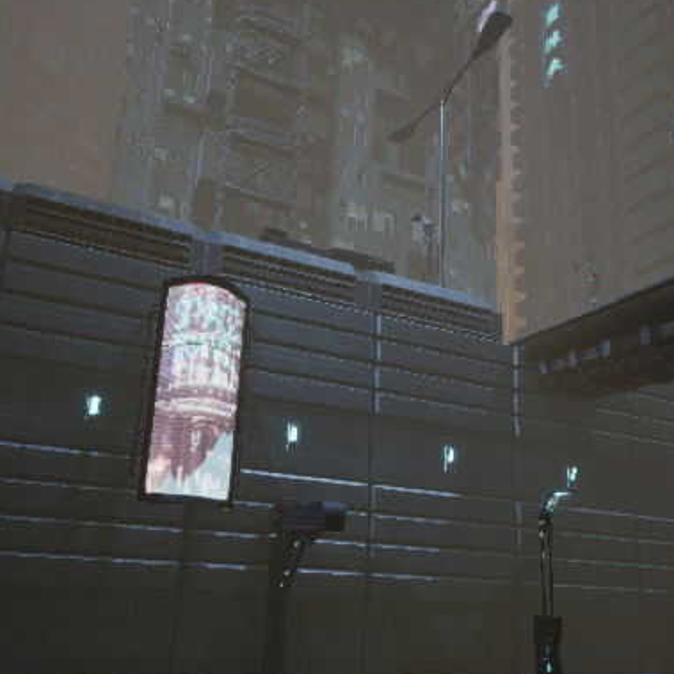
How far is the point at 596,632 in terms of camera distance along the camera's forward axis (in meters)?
21.1

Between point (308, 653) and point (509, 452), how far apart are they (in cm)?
1050

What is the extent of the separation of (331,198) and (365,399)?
23120mm

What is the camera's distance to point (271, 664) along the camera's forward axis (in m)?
14.9

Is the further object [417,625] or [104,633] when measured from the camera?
[417,625]

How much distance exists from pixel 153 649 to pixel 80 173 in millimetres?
62581

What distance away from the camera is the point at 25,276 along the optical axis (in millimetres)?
15475

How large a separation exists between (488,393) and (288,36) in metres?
28.0

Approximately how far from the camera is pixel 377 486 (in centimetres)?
1860

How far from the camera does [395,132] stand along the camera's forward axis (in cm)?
3304

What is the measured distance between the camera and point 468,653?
18436 mm

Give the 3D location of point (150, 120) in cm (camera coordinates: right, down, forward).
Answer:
(-1178, -1315, 3631)

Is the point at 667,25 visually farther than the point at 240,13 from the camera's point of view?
Yes

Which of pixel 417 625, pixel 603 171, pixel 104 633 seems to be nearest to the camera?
pixel 104 633

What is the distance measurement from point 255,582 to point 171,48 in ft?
110

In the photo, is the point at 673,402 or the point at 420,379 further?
the point at 673,402

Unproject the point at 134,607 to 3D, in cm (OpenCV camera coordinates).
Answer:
(-557, 744, 1420)

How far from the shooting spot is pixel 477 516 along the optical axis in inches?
786

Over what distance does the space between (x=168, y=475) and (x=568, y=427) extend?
51.5 feet

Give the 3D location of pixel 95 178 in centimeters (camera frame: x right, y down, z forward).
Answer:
(-2841, -1800, 6639)

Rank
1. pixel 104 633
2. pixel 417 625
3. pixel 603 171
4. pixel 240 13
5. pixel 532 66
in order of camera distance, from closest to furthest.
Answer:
pixel 104 633 < pixel 417 625 < pixel 240 13 < pixel 603 171 < pixel 532 66

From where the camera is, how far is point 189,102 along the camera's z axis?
120ft

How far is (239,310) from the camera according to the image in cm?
1843
